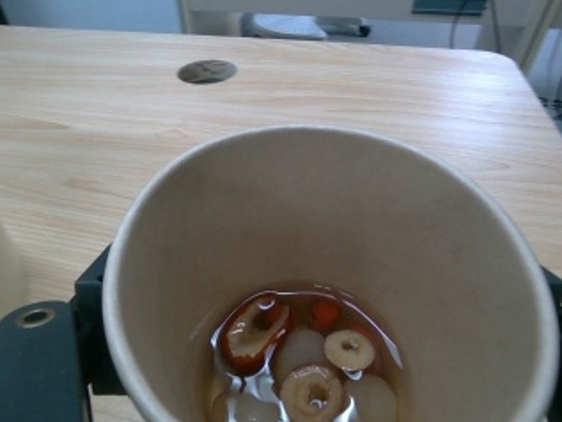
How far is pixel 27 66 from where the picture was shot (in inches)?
13.01

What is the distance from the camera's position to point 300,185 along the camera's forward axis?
0.335ft

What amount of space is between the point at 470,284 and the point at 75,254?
161mm

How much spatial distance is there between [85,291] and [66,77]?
0.310 metres

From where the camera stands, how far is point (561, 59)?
1.366 metres

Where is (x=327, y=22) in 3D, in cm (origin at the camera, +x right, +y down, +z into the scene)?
(22.7, -93.8, 191.4)

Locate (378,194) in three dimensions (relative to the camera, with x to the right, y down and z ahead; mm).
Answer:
(24, -4, 97)

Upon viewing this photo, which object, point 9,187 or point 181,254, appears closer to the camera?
point 181,254

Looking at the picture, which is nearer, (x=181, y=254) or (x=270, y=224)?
(x=181, y=254)

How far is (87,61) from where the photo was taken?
0.338 m

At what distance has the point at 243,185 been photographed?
97 millimetres

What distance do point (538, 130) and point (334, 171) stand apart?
21.5 centimetres

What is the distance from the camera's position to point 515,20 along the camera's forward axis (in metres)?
1.193

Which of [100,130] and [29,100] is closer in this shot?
[100,130]

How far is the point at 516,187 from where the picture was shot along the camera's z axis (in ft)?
0.678

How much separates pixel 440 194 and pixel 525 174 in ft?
0.533

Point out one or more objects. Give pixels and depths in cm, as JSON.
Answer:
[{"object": "paper cup", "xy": [325, 265], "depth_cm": 12.2}]

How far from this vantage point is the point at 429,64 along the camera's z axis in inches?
12.68
